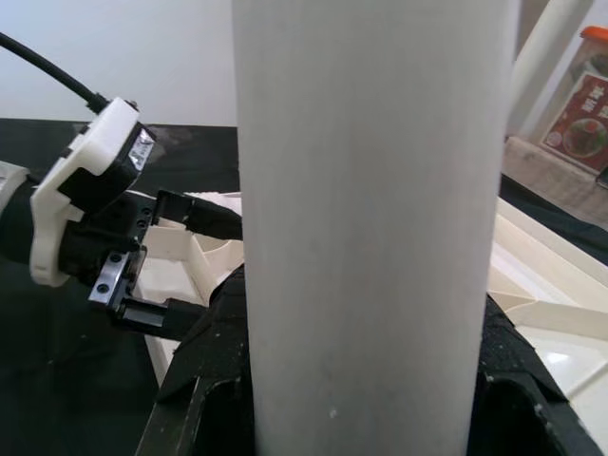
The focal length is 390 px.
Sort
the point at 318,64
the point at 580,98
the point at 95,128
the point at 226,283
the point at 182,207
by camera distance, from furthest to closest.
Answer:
the point at 580,98 > the point at 182,207 > the point at 95,128 > the point at 226,283 > the point at 318,64

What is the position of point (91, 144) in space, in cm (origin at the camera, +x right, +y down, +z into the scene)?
(-8.4, -3.1, 15.1)

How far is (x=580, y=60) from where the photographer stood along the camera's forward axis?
80.4 cm

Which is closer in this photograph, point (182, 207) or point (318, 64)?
point (318, 64)

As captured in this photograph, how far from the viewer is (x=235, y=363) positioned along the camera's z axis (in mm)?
61

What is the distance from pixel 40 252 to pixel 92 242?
0.022 metres

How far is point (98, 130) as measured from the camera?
6.20 inches

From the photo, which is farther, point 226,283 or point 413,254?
point 226,283

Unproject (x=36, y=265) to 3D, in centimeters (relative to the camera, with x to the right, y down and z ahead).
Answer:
(-13.0, 2.0, 18.5)

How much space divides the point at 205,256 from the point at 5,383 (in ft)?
0.438

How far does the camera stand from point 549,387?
6.1 centimetres

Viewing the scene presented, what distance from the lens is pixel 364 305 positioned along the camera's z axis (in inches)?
2.05

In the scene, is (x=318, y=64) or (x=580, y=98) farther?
(x=580, y=98)

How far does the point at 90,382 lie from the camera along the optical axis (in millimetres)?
225

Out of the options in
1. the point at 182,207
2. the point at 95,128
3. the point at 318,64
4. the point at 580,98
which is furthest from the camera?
the point at 580,98

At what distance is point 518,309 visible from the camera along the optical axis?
32.7 centimetres

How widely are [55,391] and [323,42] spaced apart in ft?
0.825

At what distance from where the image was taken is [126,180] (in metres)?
0.165

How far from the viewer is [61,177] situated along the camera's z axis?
0.515 feet

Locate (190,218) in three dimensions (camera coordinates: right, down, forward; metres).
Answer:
(-0.077, -0.004, 0.261)

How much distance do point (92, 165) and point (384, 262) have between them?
14.3 centimetres

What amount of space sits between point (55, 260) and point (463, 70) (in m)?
0.197

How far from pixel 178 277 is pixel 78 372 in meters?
0.084
